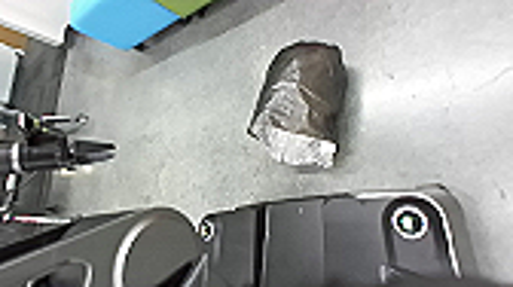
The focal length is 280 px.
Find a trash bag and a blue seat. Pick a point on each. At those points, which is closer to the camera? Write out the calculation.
Trash bag: pixel (291, 126), depth ≈ 78.5 cm
Blue seat: pixel (120, 22), depth ≈ 149.2 cm
Comparison: 78.5 < 149.2
Closer: trash bag
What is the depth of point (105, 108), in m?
2.072
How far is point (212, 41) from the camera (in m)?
1.416
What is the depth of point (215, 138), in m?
1.266
